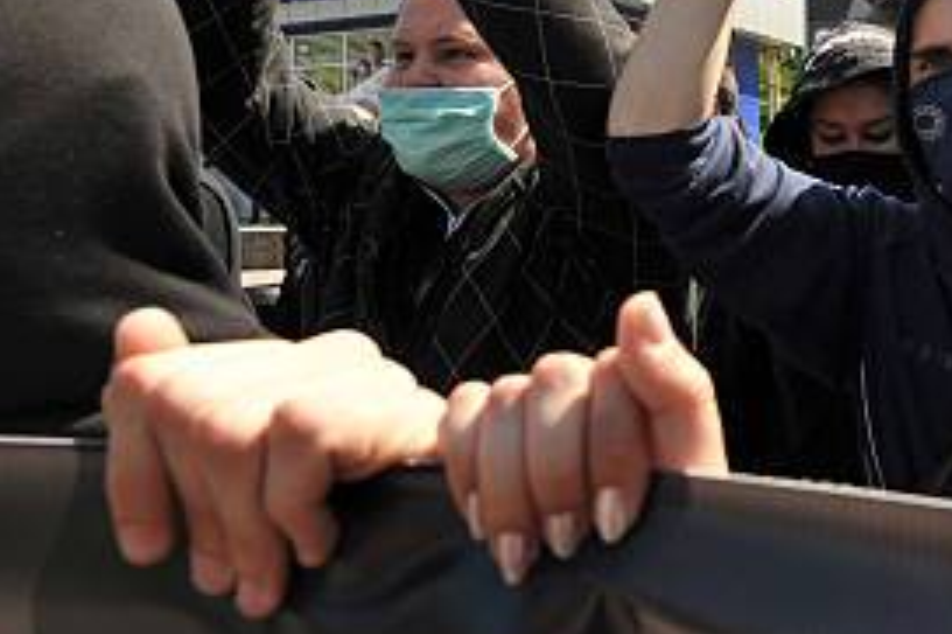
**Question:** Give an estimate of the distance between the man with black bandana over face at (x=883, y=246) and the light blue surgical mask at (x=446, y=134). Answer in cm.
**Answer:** I'd say 48.6 cm.

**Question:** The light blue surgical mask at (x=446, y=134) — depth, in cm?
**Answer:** Somewhere near 217.5 cm.

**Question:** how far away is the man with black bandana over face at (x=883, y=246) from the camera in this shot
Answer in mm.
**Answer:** 1914 mm, roughly.

